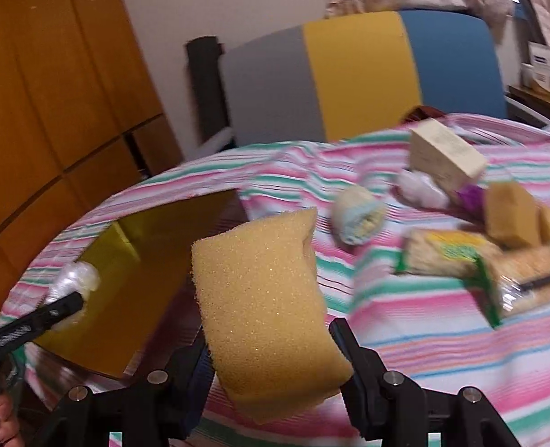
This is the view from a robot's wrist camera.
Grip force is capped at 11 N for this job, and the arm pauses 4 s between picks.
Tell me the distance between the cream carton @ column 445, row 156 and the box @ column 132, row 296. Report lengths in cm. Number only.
42.6

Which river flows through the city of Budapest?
The Danube

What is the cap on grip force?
The grip force is capped at 11 N.

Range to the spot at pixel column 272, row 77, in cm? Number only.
97.1

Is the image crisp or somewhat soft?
It is somewhat soft, with blurry detail in places.

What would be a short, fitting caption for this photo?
Gripper holding a tan object

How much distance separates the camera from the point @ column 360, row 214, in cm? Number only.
26.2

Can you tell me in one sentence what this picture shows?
A dark gripper holds a tan, block-like object above a striped cloth, with an open box on the left and assorted small items on the right.

